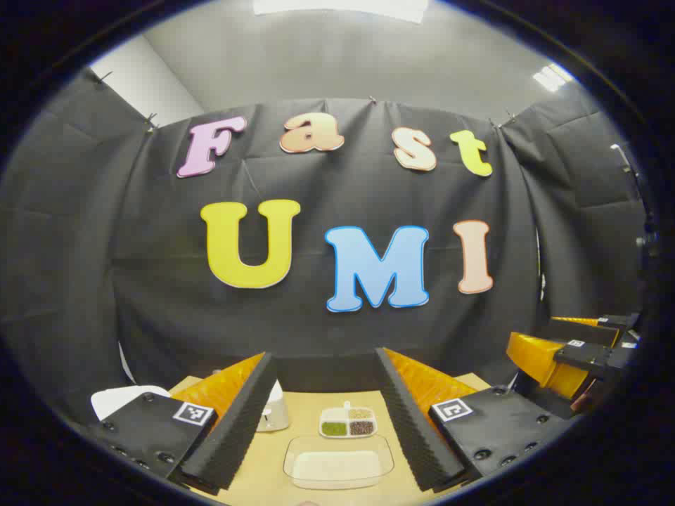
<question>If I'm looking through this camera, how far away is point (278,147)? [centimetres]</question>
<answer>It's roughly 77.2 centimetres from the lens.</answer>
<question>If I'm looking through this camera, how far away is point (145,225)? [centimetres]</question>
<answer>It's roughly 68.7 centimetres from the lens.</answer>
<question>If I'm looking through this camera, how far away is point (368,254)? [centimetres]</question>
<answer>It's roughly 77.5 centimetres from the lens.</answer>
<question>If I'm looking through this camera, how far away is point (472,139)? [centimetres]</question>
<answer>It's roughly 82.6 centimetres from the lens.</answer>
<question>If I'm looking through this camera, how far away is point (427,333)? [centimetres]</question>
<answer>It's roughly 77.5 centimetres from the lens.</answer>
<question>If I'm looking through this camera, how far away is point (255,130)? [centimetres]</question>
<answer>It's roughly 77.0 centimetres from the lens.</answer>
